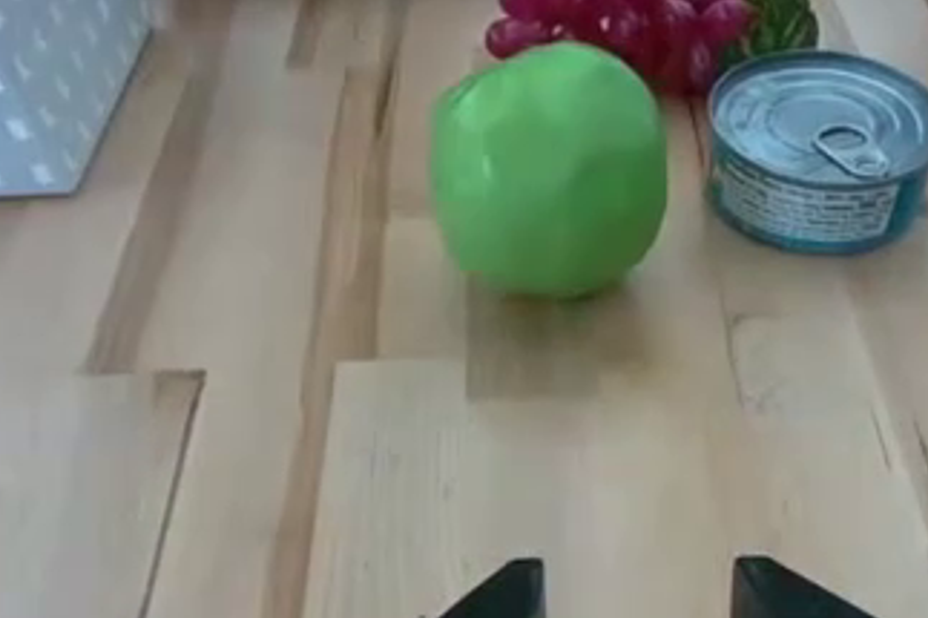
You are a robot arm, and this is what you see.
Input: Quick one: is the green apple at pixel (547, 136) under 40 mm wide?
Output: no
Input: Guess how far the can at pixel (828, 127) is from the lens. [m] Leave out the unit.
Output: 0.341
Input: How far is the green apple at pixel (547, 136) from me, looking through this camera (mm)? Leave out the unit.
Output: 276
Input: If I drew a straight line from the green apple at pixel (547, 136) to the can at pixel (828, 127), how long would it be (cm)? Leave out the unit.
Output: 12.4
